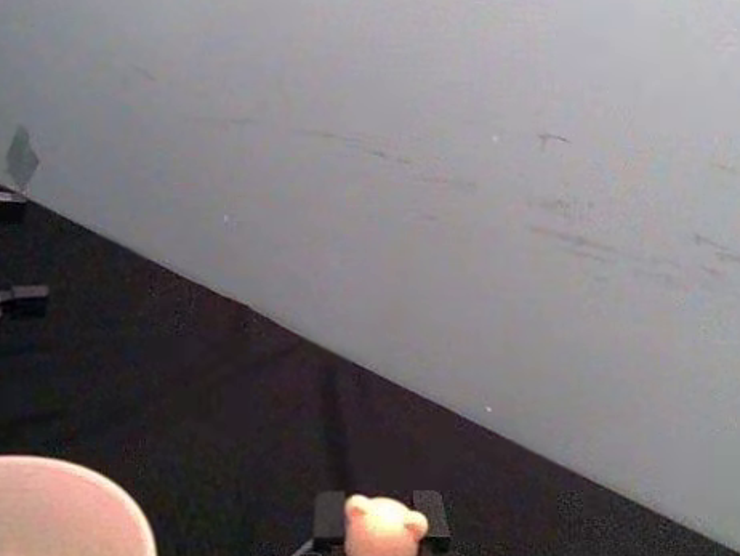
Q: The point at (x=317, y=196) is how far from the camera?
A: 0.530 m
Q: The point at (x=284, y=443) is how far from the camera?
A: 0.425 m
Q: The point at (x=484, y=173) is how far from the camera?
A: 0.447 m
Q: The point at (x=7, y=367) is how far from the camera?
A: 0.448 m
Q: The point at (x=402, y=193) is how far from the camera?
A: 0.485 m
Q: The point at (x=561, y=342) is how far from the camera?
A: 0.445 m
